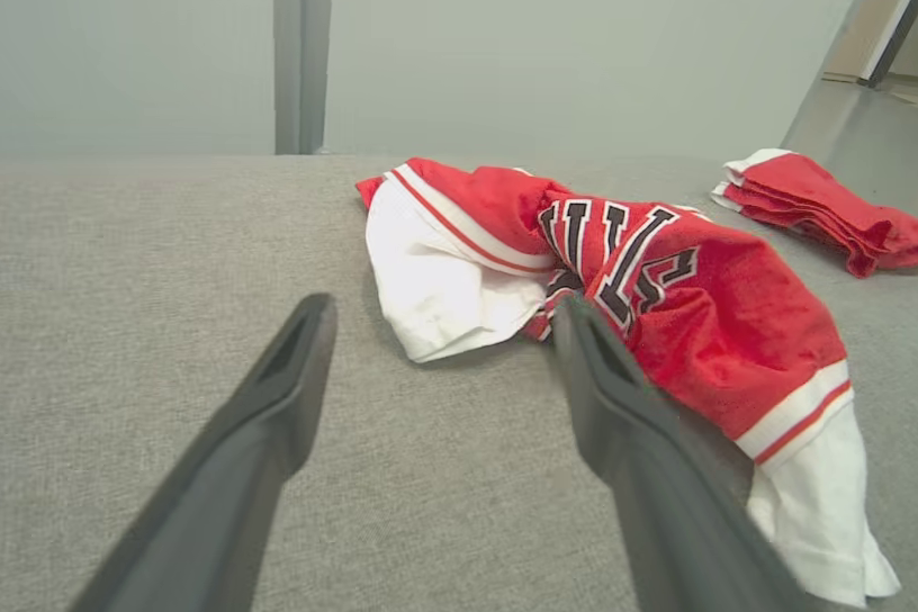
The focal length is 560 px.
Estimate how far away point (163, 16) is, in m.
0.591
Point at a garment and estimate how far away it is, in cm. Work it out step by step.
Location: (489, 241)
Endpoints: (378, 178), (864, 461)
Apparent size = √((864 - 378)² + (461 - 178)²) = 562 px
Physical size ≈ 25.4 cm
Distance from the camera = focal length · physical size / apparent size = 560 · 25.4 / 562 = 25.3 cm
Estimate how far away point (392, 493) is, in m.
0.207
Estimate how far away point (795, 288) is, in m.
0.243
